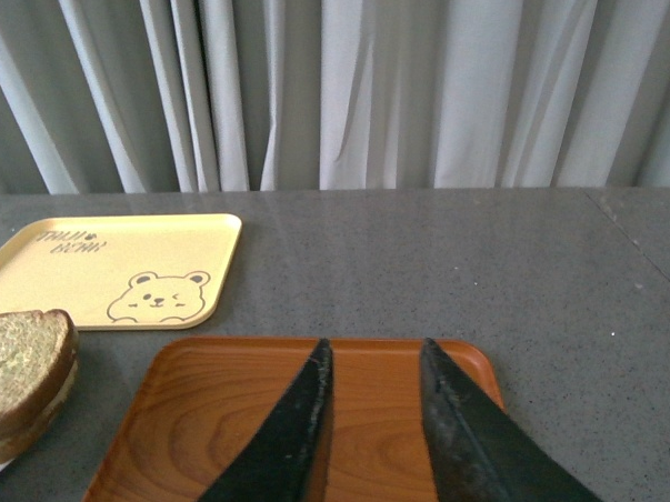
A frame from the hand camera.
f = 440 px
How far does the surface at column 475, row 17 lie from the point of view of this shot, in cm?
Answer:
about 55.2 centimeters
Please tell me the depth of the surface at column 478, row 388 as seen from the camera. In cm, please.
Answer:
about 8.0 centimeters
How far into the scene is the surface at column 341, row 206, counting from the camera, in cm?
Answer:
about 67.0 centimeters
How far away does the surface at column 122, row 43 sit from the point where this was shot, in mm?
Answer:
about 617 millimeters
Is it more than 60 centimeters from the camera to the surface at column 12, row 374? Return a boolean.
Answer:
false
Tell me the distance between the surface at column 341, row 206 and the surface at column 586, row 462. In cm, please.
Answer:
about 45.0 centimeters
